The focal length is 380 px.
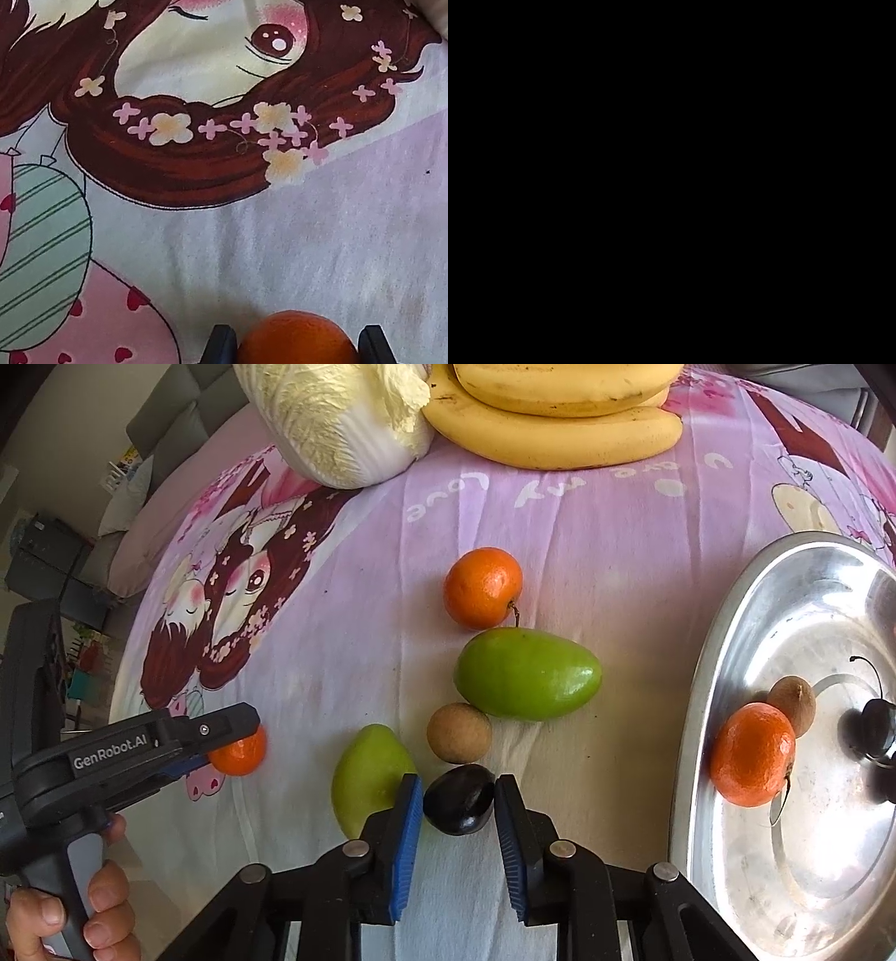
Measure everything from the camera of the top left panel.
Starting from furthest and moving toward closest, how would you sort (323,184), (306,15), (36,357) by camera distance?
(306,15)
(323,184)
(36,357)

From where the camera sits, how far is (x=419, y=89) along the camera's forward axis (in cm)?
16.7

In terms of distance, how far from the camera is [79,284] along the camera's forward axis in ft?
0.412

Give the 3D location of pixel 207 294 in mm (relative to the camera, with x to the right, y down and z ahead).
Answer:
(-7, 39, 130)

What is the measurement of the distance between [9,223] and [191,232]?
0.073m

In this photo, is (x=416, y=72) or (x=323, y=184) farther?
(x=416, y=72)

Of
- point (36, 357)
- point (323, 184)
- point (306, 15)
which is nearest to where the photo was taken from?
point (36, 357)

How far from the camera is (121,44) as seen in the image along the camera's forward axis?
6.21 inches

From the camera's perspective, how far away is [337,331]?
10.1cm

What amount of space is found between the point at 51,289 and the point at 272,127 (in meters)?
0.106

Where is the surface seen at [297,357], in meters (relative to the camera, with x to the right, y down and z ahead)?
(0.019, 0.048, 0.093)

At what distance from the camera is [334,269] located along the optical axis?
0.137m

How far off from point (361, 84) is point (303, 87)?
29 millimetres

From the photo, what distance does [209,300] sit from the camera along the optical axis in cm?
12.9

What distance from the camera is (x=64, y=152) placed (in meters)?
0.141

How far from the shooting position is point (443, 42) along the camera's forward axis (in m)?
0.184

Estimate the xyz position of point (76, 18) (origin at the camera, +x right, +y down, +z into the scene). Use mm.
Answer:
(-73, -80, 160)

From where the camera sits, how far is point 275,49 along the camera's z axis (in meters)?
0.163

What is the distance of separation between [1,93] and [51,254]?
0.257ft

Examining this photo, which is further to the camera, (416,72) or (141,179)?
(416,72)

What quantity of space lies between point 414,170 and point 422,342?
7.7 cm

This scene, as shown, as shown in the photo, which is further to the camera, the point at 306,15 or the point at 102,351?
the point at 306,15

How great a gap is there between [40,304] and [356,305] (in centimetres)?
12.1
